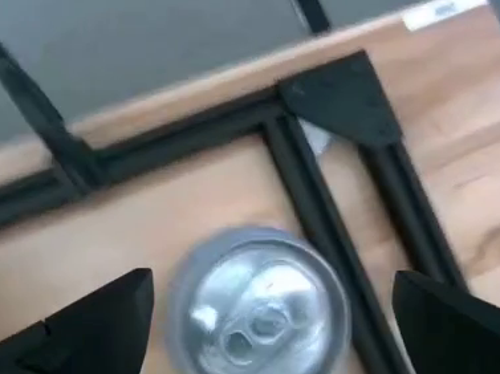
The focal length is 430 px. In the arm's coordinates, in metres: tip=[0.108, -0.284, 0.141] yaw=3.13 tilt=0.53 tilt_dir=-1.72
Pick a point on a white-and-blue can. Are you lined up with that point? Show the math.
White-and-blue can: at (257, 321)
Where the gripper would land: (234, 286)
Offset right in the image ≈ -0.002 m
Offset up in the image ≈ -0.010 m
Image right, in the arm's axes = (cos(yaw), sin(yaw)) = (cos(3.13), sin(3.13)) = (-1.000, 0.012)
Image up, in the arm's axes = (-sin(yaw), cos(yaw)) = (-0.012, -1.000)
Move = offset right × image right + offset up × image up = -0.002 × (-1.000, 0.012) + (-0.010) × (-0.012, -1.000) = (0.002, 0.010) m
Goal = tip + move = (0.108, -0.284) + (0.002, 0.010) = (0.110, -0.274) m
Length of the move = √(0.002² + 0.010²) = 0.010 m
Lined up (within 0.02 m)? 0.010 < 0.02, so yes
